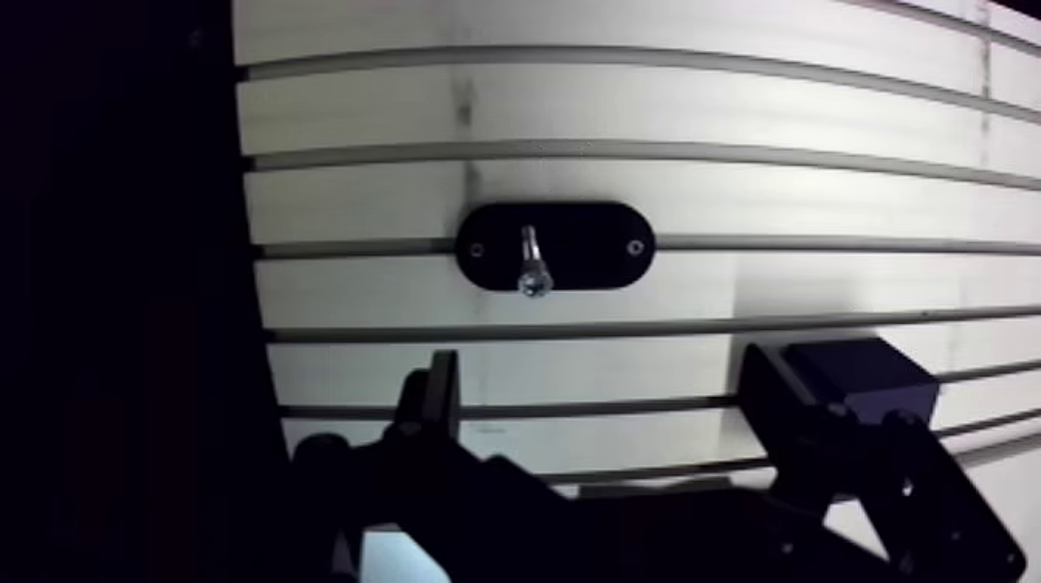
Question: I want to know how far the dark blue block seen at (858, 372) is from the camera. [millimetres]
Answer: 290 mm

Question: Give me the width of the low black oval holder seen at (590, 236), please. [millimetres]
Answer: 46 mm

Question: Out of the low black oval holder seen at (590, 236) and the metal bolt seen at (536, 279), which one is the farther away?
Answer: the low black oval holder

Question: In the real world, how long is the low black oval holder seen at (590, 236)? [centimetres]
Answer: 10.4 cm

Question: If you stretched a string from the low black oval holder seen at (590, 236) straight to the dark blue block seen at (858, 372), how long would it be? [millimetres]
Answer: 173 mm

